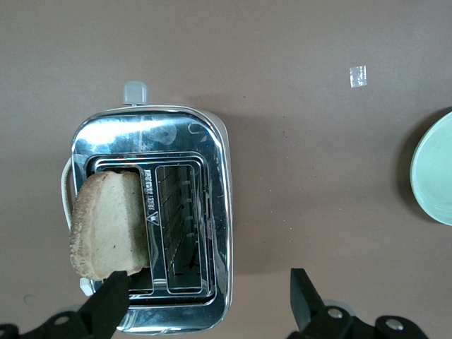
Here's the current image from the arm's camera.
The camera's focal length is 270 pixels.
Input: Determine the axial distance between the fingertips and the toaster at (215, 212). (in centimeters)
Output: 10.7
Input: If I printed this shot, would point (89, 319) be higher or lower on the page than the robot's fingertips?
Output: lower
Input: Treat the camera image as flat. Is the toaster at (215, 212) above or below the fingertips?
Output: above
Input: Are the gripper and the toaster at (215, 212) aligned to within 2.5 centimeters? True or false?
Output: true
